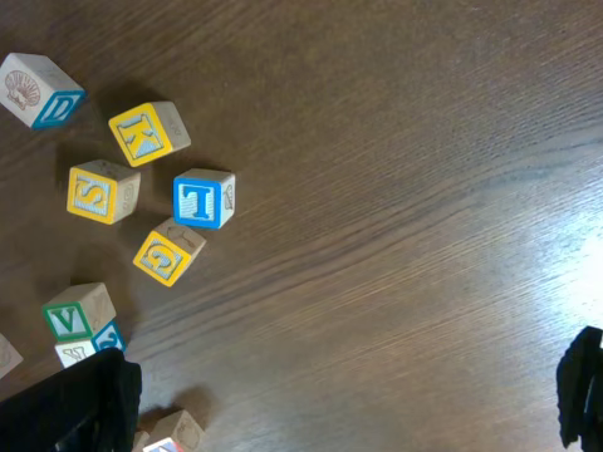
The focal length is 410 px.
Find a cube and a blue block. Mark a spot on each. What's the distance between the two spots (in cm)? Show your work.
Cube: pixel (103, 182), depth: about 25.3 cm
Blue block: pixel (64, 101), depth: about 25.2 cm
Gap across the image: about 5.7 cm
Depth gap = 25.3 - 25.2 = 0.1 cm
Total distance = sqrt(gap across the image^2 + depth gap^2) = sqrt(5.7^2 + 0.1^2) = 5.7 cm
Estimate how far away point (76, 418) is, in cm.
7.2
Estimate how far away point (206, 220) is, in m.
0.257
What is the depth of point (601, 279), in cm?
28.7
